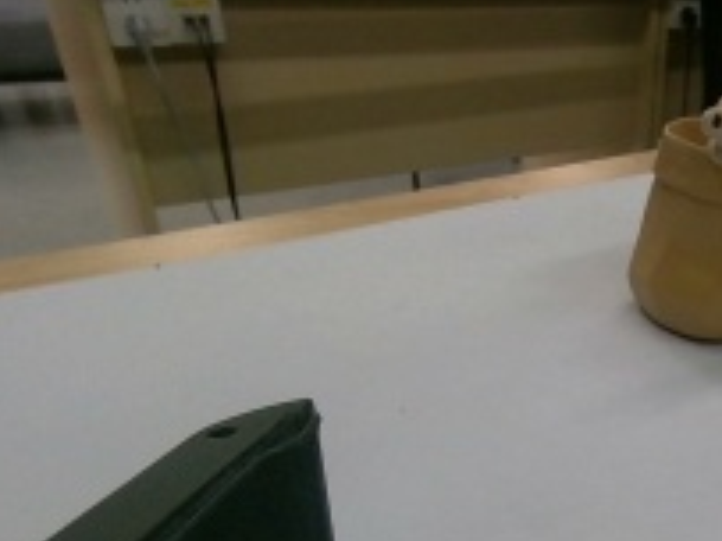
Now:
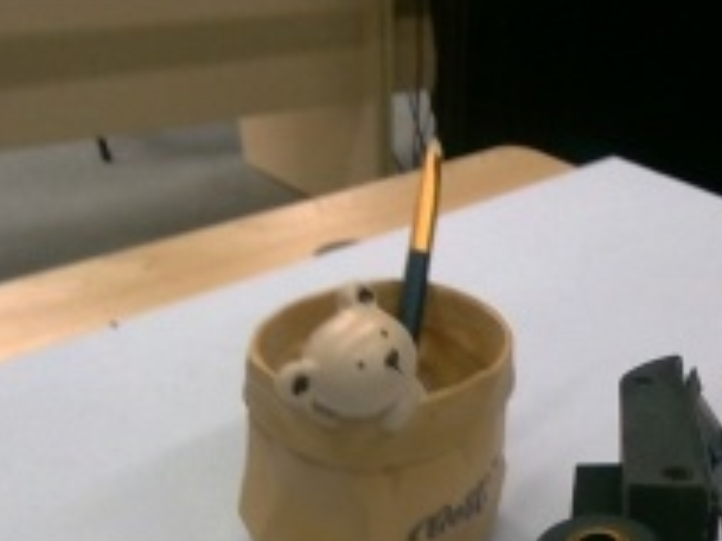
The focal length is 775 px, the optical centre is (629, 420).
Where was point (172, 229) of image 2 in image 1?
hidden
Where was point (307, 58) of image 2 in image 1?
[591, 105]
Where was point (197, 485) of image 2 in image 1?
[588, 274]
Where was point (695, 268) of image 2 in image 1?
out of view
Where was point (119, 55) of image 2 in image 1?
[450, 102]
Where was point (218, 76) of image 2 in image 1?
[520, 120]
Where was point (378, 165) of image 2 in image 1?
hidden
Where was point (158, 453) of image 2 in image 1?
[559, 258]
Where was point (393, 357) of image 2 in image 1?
out of view
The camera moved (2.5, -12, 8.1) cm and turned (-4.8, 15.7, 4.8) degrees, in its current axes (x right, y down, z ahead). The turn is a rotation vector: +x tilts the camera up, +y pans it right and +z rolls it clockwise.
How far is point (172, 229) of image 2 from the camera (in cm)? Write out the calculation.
Match in image 1: hidden, so can't triangulate
Depth by eye ≈ 179.2 cm
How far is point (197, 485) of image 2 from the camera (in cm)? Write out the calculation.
Match in image 1: (588, 274)
Lens distortion: small
Corrected for the turn = (588, 274) rotated by (4.8, -15.7, -4.8) degrees = (347, 208)
Parallax in y = 208 − 485 = -277 px
Pixels from centre = 208 − 420 = -212 px
Depth = (focal length × move down − pixels from centre × move ahead) / parallax = (775 × (-12) − (-212) × 8.1) / (-277) = (-9300 − (-1717.2)) / (-277) = -7582.8 / (-277) = 27.4 cm
